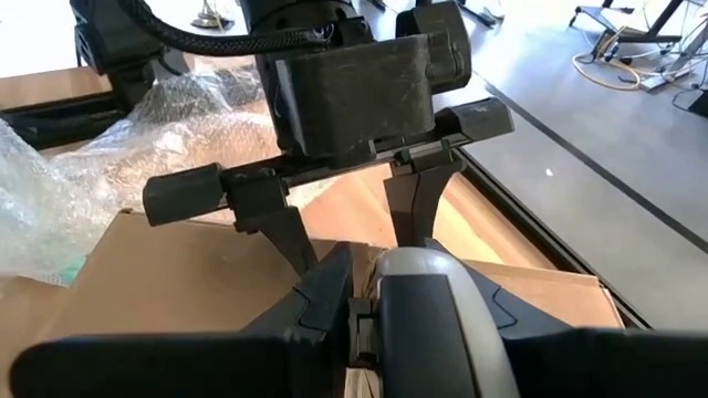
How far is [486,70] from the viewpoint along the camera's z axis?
2.42 m

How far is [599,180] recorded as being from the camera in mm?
1839

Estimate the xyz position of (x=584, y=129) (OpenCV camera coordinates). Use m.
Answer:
(1.352, -0.406, 2.103)

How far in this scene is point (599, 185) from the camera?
1.82 metres

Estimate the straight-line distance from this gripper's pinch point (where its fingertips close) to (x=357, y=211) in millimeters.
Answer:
335

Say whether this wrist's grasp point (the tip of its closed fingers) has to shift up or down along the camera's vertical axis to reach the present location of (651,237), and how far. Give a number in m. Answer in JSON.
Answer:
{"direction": "down", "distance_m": 0.162}

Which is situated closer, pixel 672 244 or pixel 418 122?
pixel 418 122

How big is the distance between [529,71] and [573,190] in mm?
1107

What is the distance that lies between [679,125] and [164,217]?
9.896 ft

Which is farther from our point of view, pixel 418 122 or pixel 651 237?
pixel 651 237

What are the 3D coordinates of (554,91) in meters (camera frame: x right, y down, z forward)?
(1.305, -0.706, 2.337)

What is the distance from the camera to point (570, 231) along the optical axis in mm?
1599

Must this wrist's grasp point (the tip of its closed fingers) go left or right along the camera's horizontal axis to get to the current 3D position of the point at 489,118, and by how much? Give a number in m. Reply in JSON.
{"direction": "right", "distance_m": 0.065}

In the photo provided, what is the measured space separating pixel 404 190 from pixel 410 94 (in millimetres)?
87

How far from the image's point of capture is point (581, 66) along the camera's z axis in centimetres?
257.7

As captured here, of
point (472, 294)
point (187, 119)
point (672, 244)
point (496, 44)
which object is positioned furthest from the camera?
point (496, 44)

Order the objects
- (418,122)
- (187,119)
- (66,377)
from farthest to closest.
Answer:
(187,119) → (418,122) → (66,377)

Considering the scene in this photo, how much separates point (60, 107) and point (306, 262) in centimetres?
50.0

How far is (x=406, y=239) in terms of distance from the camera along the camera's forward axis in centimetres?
22.1

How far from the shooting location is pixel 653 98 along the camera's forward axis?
7.916 feet

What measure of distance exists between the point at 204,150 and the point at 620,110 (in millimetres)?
2694

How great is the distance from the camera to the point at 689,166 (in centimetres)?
199.0

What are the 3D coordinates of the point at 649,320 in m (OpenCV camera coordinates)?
(1.127, 0.469, 1.359)

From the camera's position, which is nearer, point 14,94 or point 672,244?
point 14,94

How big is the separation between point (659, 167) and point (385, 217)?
7.340ft

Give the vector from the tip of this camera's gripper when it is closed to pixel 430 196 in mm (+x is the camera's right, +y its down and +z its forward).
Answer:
(32, -20, 97)

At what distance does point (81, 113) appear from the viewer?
0.48m
